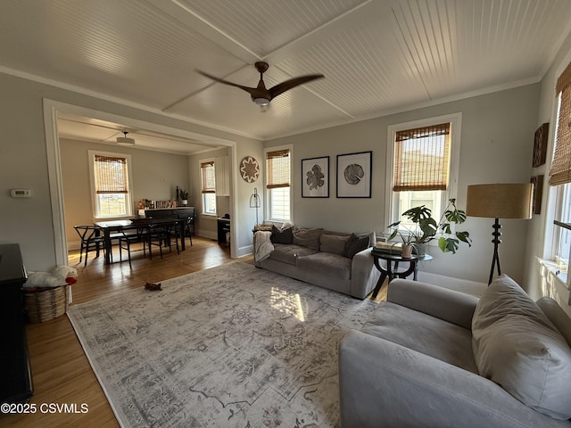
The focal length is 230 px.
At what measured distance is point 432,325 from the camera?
63.8 inches

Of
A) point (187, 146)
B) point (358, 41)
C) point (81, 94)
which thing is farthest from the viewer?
point (187, 146)

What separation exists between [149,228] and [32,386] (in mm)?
3650

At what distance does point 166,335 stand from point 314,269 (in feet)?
6.48

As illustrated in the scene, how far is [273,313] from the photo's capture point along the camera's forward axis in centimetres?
264

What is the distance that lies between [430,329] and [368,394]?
0.74 meters

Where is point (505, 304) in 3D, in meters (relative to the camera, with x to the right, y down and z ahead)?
(1.25, 0.51, 1.30)

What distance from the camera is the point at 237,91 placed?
289 centimetres

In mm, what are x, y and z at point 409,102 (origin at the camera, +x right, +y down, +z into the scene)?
(1784, -1604, 3316)

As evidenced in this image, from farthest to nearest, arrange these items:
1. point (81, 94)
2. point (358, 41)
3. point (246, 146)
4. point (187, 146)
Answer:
point (187, 146)
point (246, 146)
point (81, 94)
point (358, 41)

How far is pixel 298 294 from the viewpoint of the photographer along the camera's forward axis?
10.3 feet

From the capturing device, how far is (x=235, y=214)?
4852 mm

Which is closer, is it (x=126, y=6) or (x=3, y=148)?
(x=126, y=6)

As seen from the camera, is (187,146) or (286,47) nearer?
(286,47)

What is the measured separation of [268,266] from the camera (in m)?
4.05

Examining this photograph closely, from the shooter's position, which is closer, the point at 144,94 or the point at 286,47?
the point at 286,47

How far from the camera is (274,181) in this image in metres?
5.28

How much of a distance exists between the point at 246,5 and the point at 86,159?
6156 millimetres

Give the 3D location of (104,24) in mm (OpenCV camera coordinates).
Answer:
(-1402, -1471, 1782)

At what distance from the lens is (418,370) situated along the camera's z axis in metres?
1.03

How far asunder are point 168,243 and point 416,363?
555 cm

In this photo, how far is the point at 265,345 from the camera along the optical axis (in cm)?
208

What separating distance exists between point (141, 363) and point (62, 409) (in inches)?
18.7
